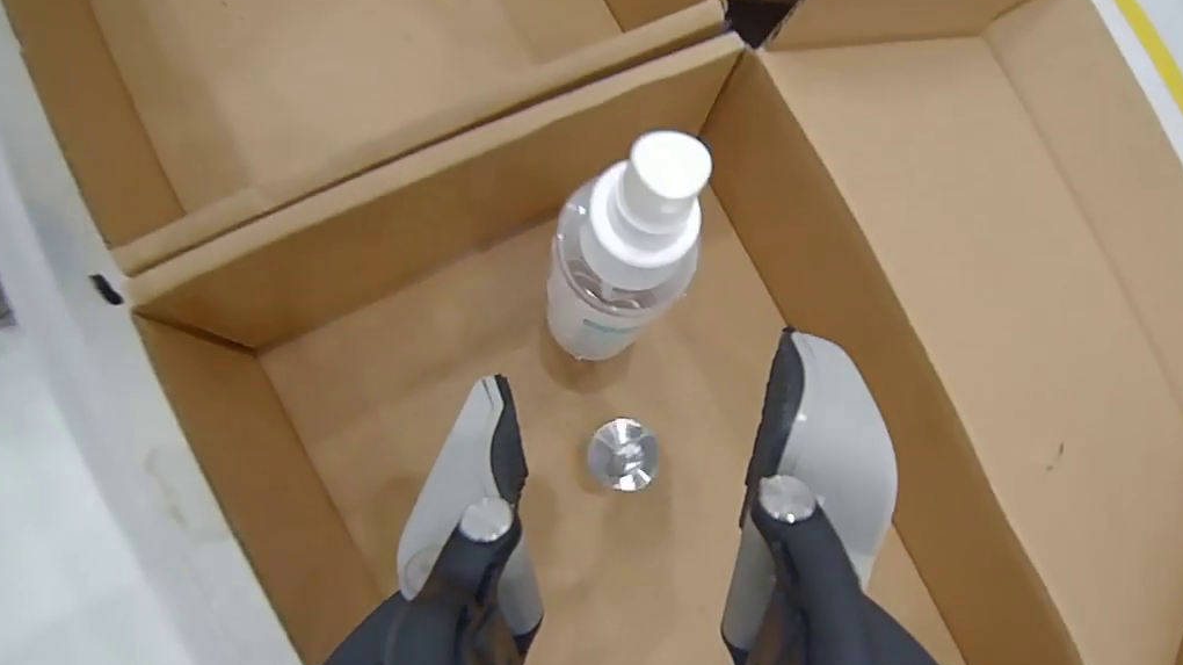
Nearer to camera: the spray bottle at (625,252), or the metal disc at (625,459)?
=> The spray bottle
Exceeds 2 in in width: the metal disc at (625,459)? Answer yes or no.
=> No
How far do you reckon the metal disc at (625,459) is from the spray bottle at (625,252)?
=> 12.5 cm
